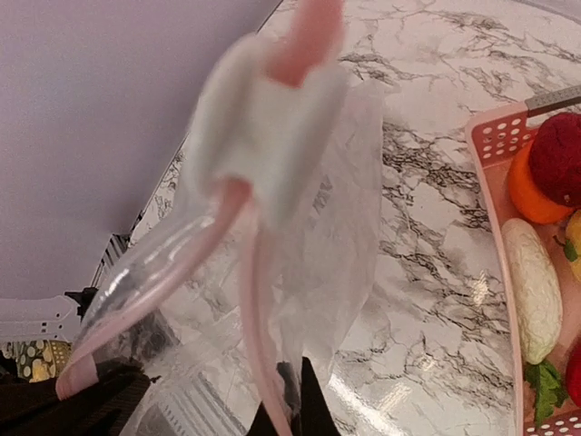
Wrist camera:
Question: How far is the surface at 504,262 from where the picture was taken? [centimeters]
Answer: Approximately 18.7 centimetres

Question: In this picture, how far from the camera is the surface at 535,133? [centimeters]
Answer: Approximately 22.2 centimetres

Question: Find the depth of the surface at 407,134. [centimeters]
Answer: Approximately 33.9 centimetres

Question: Guess how far the surface at 462,230 is from the lens. [centimeters]
Answer: Approximately 28.2 centimetres

Question: how far away is the surface at 462,230 from the surface at 504,262
[centimeters]
Answer: Approximately 9.9 centimetres

Question: Okay, the surface at 238,26 versus the surface at 478,349: which one's closer to the camera?
Answer: The surface at 478,349

